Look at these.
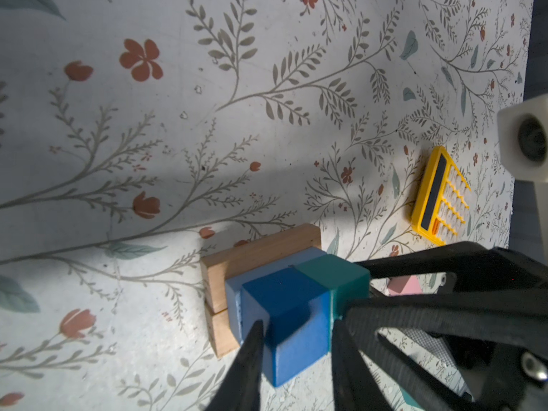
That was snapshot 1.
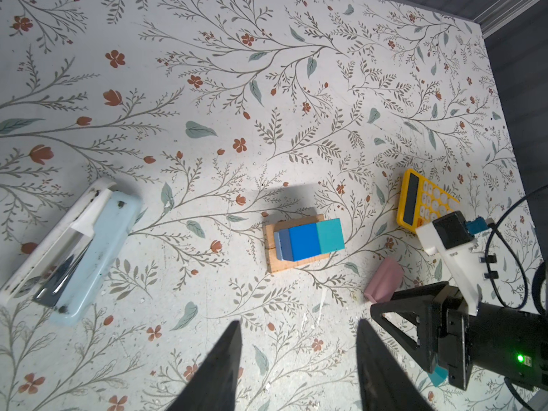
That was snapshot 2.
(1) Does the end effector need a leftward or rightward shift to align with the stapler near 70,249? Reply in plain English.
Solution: Left, I think.
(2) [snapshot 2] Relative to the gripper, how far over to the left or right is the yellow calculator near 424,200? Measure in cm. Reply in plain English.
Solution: It's 19.8 centimeters right.
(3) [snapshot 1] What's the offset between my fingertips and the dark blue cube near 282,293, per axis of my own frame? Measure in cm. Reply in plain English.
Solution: About 0.6 centimeters left, 0.4 centimeters up and 1.6 centimeters forward.
